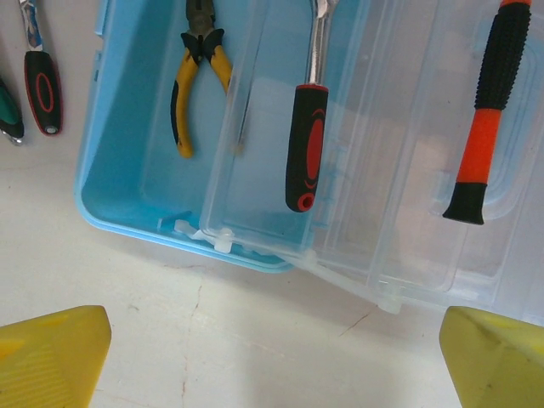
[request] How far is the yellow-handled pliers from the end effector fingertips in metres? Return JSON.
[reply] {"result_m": 0.232}
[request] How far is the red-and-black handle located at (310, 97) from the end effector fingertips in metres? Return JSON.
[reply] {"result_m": 0.120}
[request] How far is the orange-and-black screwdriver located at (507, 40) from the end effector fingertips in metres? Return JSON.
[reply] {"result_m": 0.145}
